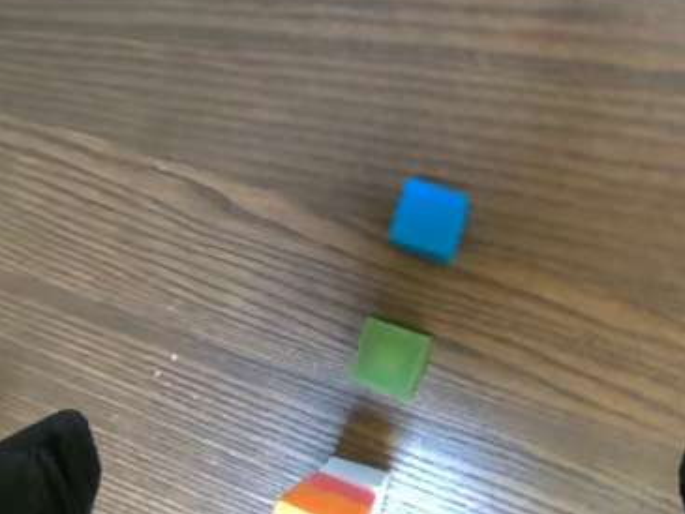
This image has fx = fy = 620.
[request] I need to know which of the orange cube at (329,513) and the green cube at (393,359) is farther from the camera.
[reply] the green cube
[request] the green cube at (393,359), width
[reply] 2.6 cm
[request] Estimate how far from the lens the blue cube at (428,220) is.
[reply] 24.5 cm
